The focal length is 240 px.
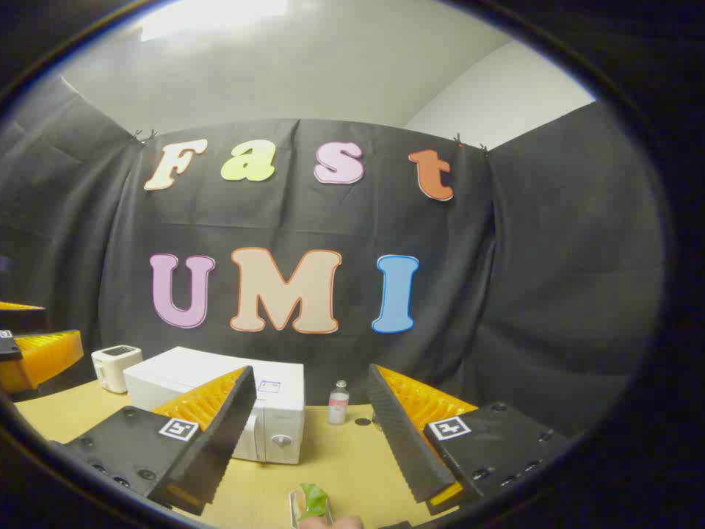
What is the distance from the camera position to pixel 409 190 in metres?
0.848

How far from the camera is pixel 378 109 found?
5.195 feet

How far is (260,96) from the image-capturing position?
1262mm

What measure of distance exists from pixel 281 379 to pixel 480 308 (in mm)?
814

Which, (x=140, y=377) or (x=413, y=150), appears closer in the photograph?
(x=140, y=377)

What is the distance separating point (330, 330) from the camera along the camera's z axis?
75.7cm

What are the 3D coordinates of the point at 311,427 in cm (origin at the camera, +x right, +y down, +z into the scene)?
(-10.3, 58.8, 56.6)

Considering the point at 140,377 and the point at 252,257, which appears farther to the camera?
the point at 252,257

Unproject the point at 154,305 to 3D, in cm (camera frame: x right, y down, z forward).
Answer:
(-72.6, 17.3, 62.4)

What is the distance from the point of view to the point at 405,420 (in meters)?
0.078

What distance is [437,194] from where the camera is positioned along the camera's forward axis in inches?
33.40

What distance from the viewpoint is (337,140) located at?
83.6 centimetres

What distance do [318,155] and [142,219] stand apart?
786 mm

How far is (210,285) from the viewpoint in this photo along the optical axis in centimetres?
69.3

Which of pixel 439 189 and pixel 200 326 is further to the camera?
pixel 439 189

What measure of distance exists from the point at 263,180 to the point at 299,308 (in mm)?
544

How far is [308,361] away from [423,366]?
0.452 m

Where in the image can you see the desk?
(343, 470)
